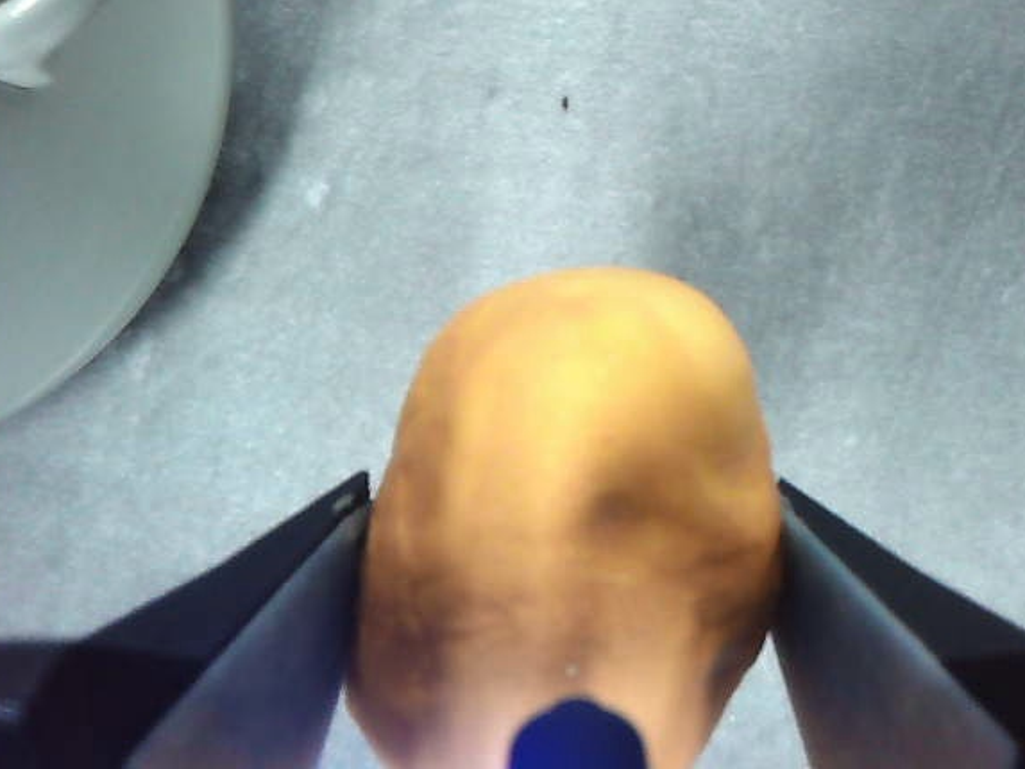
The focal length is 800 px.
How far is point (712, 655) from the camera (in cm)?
9.5
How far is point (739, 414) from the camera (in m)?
0.105
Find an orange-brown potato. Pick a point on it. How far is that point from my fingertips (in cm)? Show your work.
Where the fingertips would meet: at (564, 493), depth: about 13.4 cm
Orange-brown potato: at (576, 526), depth: about 8.8 cm
Ahead = object depth - fingertip depth = 8.8 - 13.4 = -4.6 cm
Right of the fingertips: about 0.1 cm
Down from the fingertips: about -0.5 cm
Straight-line distance = sqrt(ahead^2 + right^2 + down^2) = sqrt((-4.6)^2 + 0.1^2 + (-0.5)^2) = 4.6 cm
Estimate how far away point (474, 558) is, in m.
0.089
